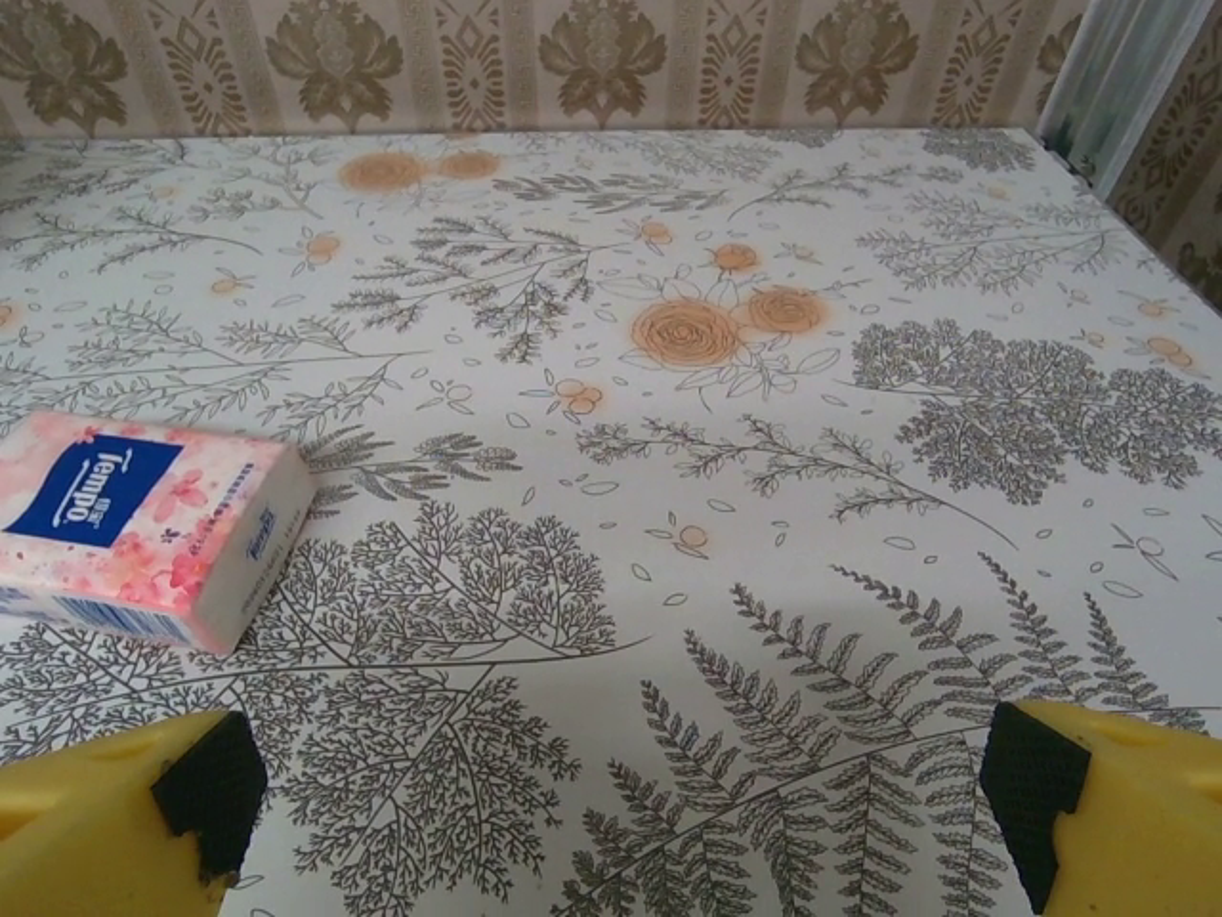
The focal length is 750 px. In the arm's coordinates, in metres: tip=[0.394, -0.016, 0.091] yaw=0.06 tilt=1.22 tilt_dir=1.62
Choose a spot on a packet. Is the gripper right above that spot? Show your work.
Packet: at (144, 528)
Where the gripper would land: (617, 906)
Offset right in the picture ≈ -0.111 m
Offset up in the picture ≈ 0.072 m
Picture right, in the arm's axes = (cos(yaw), sin(yaw)) = (cos(0.06), sin(0.06)) = (0.998, 0.060)
Picture up, in the arm's axes = (-sin(yaw), cos(yaw)) = (-0.060, 0.998)
Move = offset right × picture right + offset up × picture up = -0.111 × (0.998, 0.060) + 0.072 × (-0.060, 0.998) = (-0.115, 0.065) m
Target = tip + move = (0.394, -0.016) + (-0.115, 0.065) = (0.279, 0.049) m
Distance to move = √((-0.115)² + 0.065²) = 0.132 m
Lined up (within 0.02 m)? 0.132 ≥ 0.02, so no
